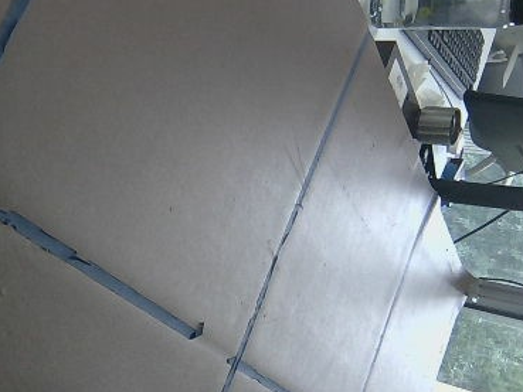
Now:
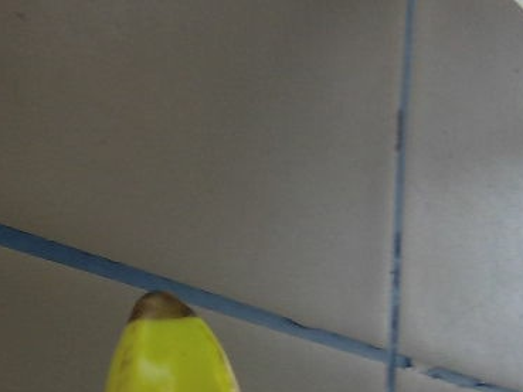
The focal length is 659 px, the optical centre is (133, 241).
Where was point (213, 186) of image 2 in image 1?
out of view
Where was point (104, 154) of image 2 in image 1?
out of view
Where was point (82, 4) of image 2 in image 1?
out of view
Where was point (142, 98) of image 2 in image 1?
out of view
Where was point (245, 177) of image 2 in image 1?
out of view
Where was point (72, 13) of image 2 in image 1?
out of view
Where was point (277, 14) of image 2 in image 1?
out of view
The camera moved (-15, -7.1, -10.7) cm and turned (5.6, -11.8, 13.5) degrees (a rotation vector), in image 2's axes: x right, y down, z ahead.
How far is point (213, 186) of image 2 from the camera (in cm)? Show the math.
Same point in image 1: out of view, so can't triangulate
Depth by eye ~ 42.2 cm
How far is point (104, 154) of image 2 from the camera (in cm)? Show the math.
Same point in image 1: out of view, so can't triangulate
Depth by eye ~ 36.8 cm
